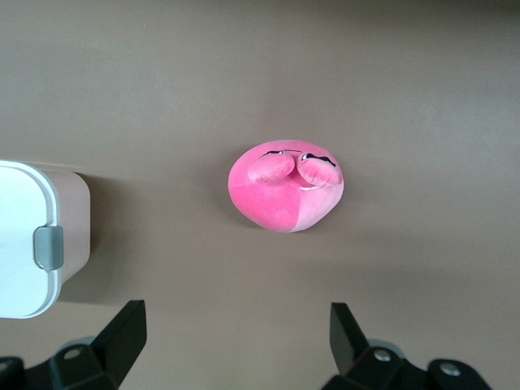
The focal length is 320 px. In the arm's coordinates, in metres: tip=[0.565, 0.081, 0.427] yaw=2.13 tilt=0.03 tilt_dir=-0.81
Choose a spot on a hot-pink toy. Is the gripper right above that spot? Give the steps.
Hot-pink toy: pixel (286, 184)
Where the gripper would land: (258, 211)
Offset right in the image: about 0.040 m
Offset up in the image: about 0.042 m
Image right, in the arm's axes = (cos(yaw), sin(yaw)) = (cos(2.13), sin(2.13)) = (-0.531, 0.848)
Image up, in the arm's axes = (-sin(yaw), cos(yaw)) = (-0.848, -0.531)
Move = offset right * image right + offset up * image up = 0.040 * (-0.531, 0.848) + 0.042 * (-0.848, -0.531) = (-0.057, 0.012) m
Target = tip + move = (0.565, 0.081) + (-0.057, 0.012) = (0.508, 0.093) m
Length of the move = sqrt((-0.057)^2 + 0.012^2) = 0.058 m
Lined up (within 0.02 m)? 0.058 >= 0.02, so no
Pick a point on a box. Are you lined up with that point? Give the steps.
Box: pixel (44, 203)
Where the gripper would land: (258, 211)
Offset right in the image: about -0.304 m
Offset up in the image: about 0.018 m
Image right, in the arm's axes = (cos(yaw), sin(yaw)) = (cos(2.13), sin(2.13)) = (-0.531, 0.848)
Image up, in the arm's axes = (-sin(yaw), cos(yaw)) = (-0.848, -0.531)
Move = offset right * image right + offset up * image up = -0.304 * (-0.531, 0.848) + 0.018 * (-0.848, -0.531) = (0.146, -0.267) m
Target = tip + move = (0.565, 0.081) + (0.146, -0.267) = (0.711, -0.186) m
Length of the move = sqrt(0.146^2 + (-0.267)^2) = 0.304 m
Lined up (within 0.02 m)? 0.304 >= 0.02, so no
